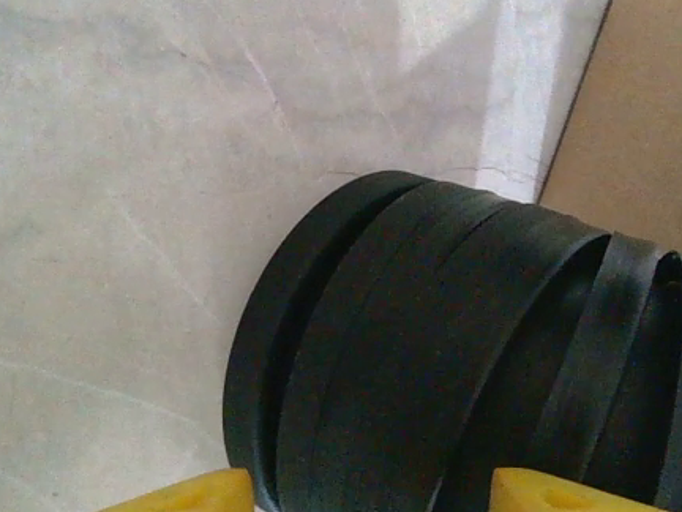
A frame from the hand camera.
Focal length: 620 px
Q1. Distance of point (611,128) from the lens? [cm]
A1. 20.5 cm.

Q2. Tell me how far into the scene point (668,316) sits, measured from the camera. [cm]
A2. 10.2 cm.

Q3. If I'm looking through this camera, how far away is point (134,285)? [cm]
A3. 10.1 cm.

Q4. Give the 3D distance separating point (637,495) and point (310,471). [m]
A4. 0.056 m.

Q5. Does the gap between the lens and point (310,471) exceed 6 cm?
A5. Yes.

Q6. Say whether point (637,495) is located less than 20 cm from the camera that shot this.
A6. Yes.

